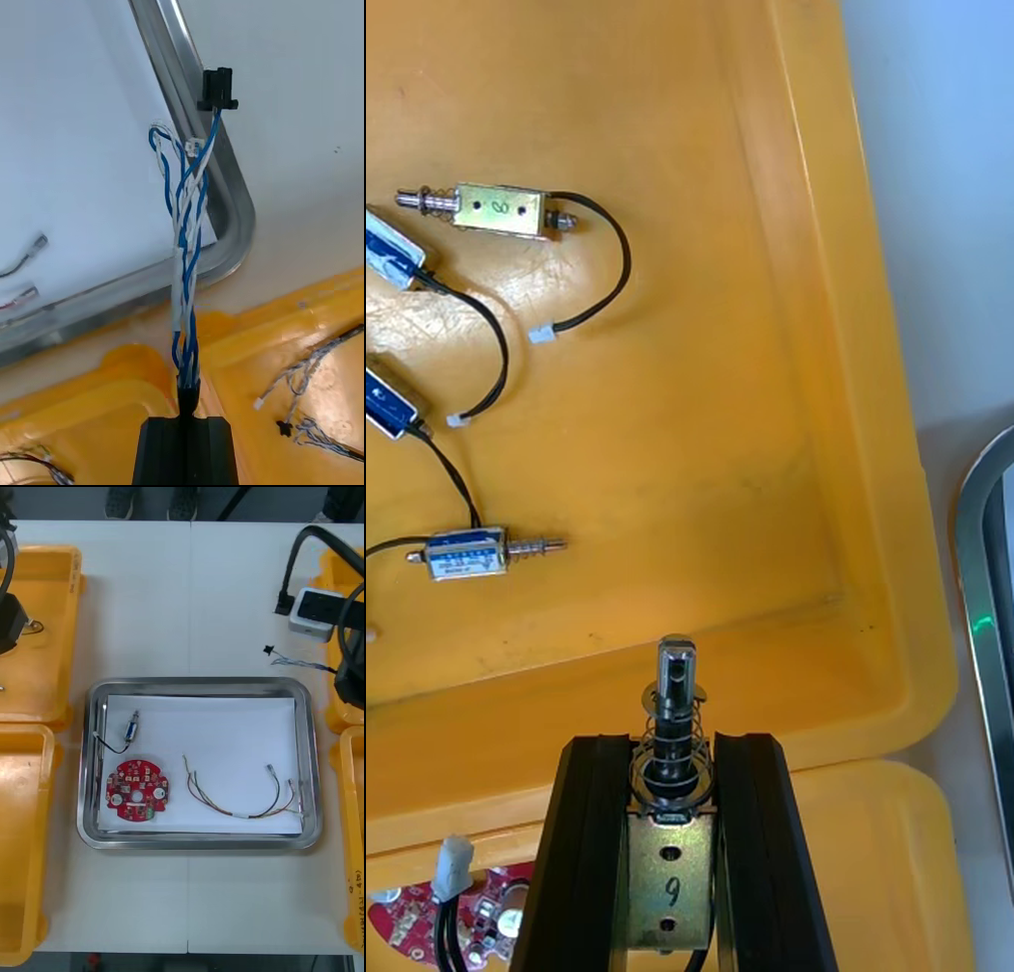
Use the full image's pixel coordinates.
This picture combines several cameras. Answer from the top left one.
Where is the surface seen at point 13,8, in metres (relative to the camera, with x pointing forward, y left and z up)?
(0.232, 0.103, 0.143)

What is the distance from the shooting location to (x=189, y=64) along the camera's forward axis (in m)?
0.218

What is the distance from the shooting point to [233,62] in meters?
0.249

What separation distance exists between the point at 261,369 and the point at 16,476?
0.686 feet

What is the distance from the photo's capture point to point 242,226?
23.9 centimetres

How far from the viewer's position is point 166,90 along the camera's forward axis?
247 mm

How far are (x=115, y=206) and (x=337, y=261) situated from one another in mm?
167

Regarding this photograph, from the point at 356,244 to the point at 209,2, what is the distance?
195mm

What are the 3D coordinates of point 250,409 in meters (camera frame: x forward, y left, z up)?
(0.298, -0.054, -0.132)

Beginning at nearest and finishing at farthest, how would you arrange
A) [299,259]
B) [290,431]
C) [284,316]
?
1. [284,316]
2. [299,259]
3. [290,431]

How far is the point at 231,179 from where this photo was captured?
0.764ft

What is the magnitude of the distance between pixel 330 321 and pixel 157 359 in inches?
5.03

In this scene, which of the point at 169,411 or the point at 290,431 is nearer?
the point at 169,411

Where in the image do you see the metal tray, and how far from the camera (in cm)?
(170, 52), 22.1 cm

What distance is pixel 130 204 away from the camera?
0.260m

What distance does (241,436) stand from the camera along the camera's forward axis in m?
0.303

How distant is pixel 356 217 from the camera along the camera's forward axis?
0.275 meters

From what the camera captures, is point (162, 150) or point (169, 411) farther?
point (162, 150)
